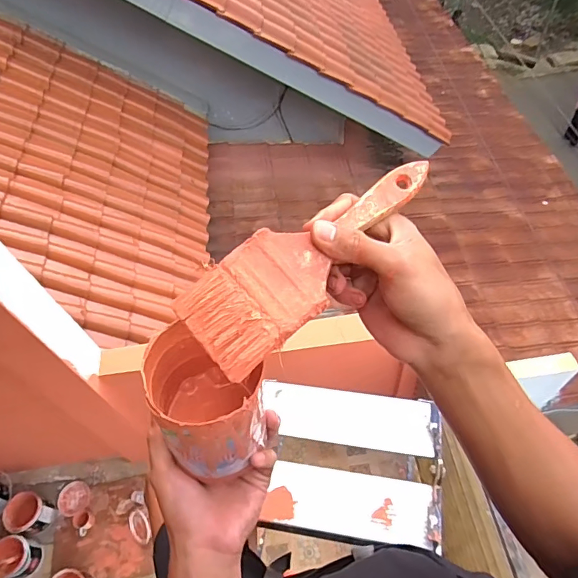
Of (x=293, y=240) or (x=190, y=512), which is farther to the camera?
(x=190, y=512)

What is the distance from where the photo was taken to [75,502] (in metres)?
2.388

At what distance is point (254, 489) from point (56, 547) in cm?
249.2

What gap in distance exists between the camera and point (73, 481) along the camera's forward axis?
250.7 centimetres

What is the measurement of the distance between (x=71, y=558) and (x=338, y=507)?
2288mm

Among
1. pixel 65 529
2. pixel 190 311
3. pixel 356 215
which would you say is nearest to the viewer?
pixel 190 311

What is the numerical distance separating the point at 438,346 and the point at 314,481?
415 mm

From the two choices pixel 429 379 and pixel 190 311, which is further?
pixel 429 379

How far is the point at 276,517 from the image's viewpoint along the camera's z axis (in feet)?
2.020

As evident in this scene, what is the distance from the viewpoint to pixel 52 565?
2.250 m

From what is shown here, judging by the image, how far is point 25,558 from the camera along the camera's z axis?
2.165 metres

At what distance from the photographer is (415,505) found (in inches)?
23.60

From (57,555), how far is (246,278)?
8.740ft

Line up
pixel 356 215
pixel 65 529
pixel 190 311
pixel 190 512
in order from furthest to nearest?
pixel 65 529 > pixel 190 512 > pixel 356 215 > pixel 190 311

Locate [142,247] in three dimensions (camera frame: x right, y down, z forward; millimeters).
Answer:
(-908, -258, 2801)

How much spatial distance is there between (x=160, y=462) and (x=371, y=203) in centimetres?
26.5

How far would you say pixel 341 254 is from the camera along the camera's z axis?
0.940 feet

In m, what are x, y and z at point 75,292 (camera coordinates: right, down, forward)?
(-1.144, 0.018, 2.416)

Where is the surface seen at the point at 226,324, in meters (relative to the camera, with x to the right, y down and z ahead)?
(-0.037, 0.021, 0.269)

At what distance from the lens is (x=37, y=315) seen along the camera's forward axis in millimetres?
1467

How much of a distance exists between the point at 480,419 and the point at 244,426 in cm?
16.5

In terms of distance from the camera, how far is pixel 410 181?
0.319 metres

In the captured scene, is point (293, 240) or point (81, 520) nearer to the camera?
point (293, 240)
